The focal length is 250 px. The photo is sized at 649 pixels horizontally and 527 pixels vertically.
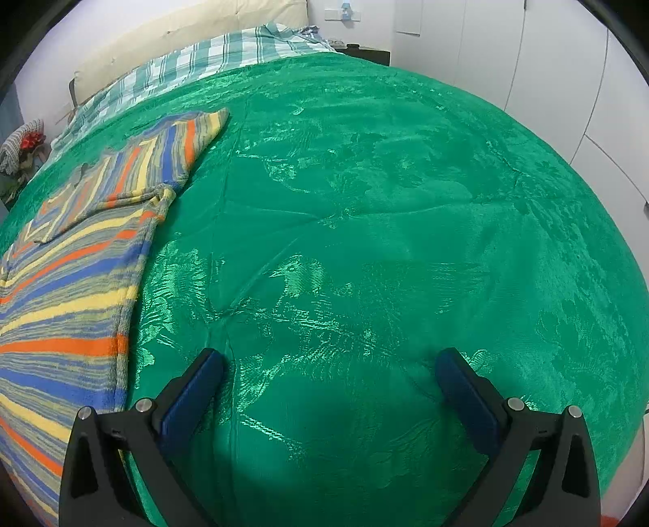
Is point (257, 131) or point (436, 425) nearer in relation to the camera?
point (436, 425)

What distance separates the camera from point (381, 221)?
0.134 m

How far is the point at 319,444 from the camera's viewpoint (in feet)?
0.274

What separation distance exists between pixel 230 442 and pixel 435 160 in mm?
219

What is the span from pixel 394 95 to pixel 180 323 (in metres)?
0.331

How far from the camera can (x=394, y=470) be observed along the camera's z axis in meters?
0.075

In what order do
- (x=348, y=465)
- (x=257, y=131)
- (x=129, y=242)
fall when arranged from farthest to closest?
(x=257, y=131), (x=129, y=242), (x=348, y=465)

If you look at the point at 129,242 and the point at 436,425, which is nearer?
the point at 436,425

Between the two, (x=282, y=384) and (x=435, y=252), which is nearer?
(x=282, y=384)

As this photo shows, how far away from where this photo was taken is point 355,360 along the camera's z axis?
10.1 centimetres

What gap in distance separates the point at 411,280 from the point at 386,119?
0.598 ft

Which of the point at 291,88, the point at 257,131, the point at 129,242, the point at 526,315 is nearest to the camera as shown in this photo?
the point at 526,315

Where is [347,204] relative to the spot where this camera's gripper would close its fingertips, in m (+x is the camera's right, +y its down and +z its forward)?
(0.009, -0.080, 0.012)

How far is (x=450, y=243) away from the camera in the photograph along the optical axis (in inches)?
4.86

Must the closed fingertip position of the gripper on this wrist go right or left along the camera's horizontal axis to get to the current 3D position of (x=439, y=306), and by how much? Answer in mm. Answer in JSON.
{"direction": "right", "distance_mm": 50}

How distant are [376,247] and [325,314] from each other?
1.69 inches

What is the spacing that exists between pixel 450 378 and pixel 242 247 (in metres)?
0.119

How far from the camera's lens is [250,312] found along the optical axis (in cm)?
11.2

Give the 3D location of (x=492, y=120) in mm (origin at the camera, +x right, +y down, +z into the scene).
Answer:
(211, -204, 221)

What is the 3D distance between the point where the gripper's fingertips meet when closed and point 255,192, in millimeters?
108

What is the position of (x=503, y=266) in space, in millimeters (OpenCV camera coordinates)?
(97, -6, 113)

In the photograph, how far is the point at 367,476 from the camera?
0.075 metres

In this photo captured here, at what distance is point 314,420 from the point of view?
0.291ft

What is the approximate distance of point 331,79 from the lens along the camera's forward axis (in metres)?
0.295

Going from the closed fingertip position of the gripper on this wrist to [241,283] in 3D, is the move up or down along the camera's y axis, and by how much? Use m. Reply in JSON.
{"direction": "up", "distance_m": 0.034}

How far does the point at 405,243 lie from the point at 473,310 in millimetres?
49

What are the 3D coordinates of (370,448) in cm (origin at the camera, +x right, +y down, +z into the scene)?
(1.6, 6.8, 8.2)
